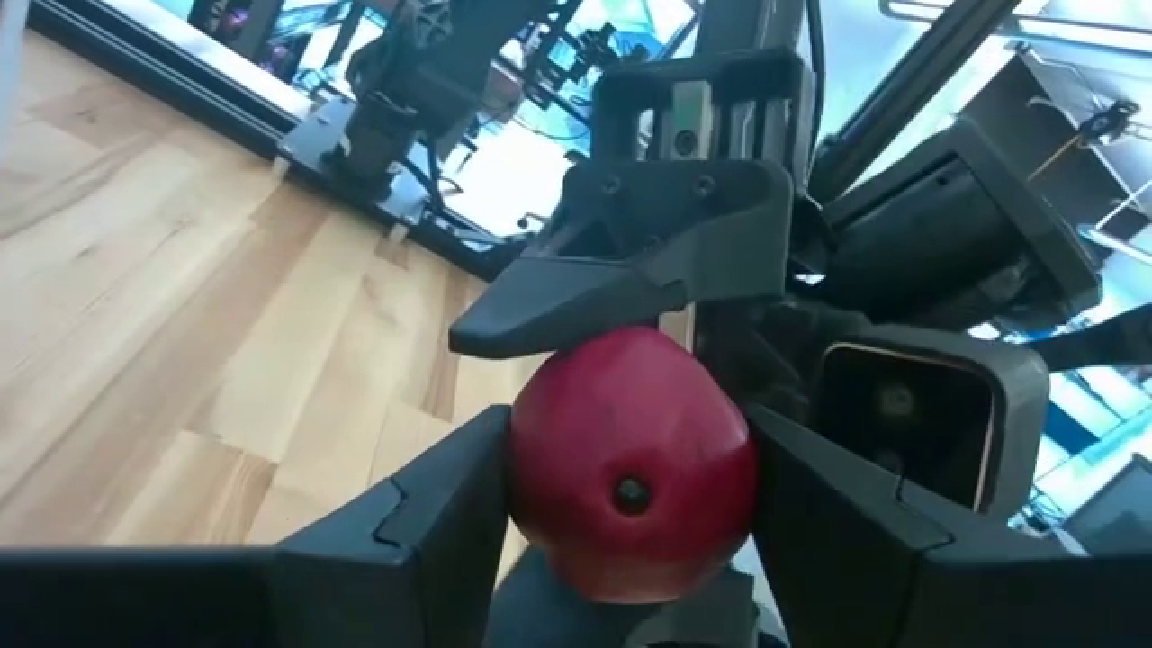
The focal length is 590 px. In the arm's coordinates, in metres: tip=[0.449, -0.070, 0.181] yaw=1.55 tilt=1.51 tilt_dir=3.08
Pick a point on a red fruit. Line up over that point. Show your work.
Red fruit: pixel (629, 458)
Where the gripper would land: below the picture
Offset right in the picture ≈ -0.008 m
Offset up in the picture ≈ -0.019 m, after correcting for the viewing angle (in raw pixels, the point is above the landing spot)
Picture right, in the arm's axes = (cos(yaw), sin(yaw)) = (cos(1.55), sin(1.55)) = (0.021, 1.000)
Picture up, in the arm's axes = (-sin(yaw), cos(yaw)) = (-1.000, 0.021)
Move = offset right × picture right + offset up × picture up = -0.008 × (0.021, 1.000) + (-0.019) × (-1.000, 0.021) = (0.019, -0.008) m
Goal = tip + move = (0.449, -0.070) + (0.019, -0.008) = (0.468, -0.078) m
Distance to move = √(0.019² + (-0.008)²) = 0.021 m
Lined up before moving (within 0.02 m)? 0.021 ≥ 0.02, so no
